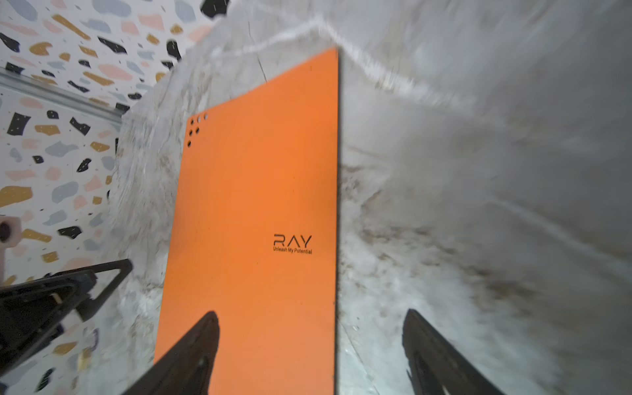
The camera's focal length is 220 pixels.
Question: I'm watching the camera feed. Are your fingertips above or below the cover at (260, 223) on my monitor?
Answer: The fingertips appear below the cover at (260, 223) in the camera image.

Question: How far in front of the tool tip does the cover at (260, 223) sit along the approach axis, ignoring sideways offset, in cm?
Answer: That'd be 11.2 centimetres.

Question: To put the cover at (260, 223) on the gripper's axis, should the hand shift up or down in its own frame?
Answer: You'd move down.

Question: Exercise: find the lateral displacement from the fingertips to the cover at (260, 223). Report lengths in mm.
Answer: Maybe 44 millimetres to the left.

